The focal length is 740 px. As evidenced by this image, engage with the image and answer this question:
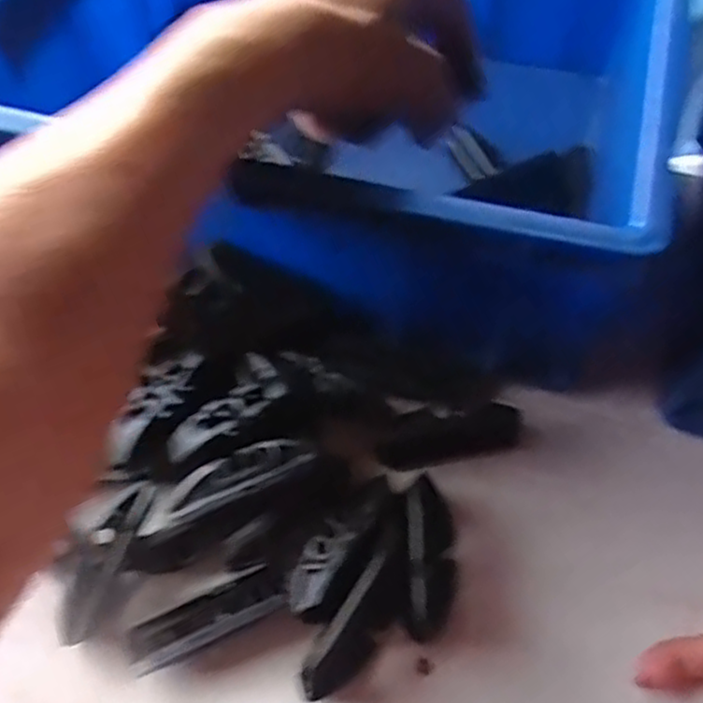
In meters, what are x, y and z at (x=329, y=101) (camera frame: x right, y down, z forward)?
(-0.009, -0.108, 0.318)

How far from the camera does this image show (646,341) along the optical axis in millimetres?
350

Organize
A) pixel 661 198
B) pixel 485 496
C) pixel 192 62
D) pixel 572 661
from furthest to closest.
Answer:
1. pixel 485 496
2. pixel 572 661
3. pixel 661 198
4. pixel 192 62

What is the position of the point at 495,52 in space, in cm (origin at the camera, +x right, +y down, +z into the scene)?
(9.8, -20.3, 50.2)

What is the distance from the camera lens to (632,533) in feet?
1.127

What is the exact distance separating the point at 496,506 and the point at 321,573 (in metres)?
0.089

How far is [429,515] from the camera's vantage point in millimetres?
327

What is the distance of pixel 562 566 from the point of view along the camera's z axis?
33.6cm

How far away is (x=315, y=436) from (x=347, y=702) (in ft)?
0.390

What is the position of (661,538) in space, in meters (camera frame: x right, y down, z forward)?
(0.144, 0.087, 0.343)

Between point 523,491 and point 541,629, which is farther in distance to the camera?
point 523,491

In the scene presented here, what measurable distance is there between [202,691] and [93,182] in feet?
0.708

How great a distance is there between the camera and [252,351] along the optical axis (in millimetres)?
364

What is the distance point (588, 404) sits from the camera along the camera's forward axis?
0.373 meters

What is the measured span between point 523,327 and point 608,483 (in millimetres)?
87

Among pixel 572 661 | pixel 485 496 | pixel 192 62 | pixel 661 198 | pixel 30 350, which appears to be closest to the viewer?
pixel 30 350

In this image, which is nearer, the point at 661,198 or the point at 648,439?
the point at 661,198

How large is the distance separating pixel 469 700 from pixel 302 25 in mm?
273

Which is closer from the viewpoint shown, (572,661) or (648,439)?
(572,661)

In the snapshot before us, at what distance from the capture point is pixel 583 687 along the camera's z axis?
1.007 feet

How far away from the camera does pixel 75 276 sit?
19.9 cm

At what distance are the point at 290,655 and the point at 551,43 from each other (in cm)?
40.2

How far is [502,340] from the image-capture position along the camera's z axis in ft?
1.155
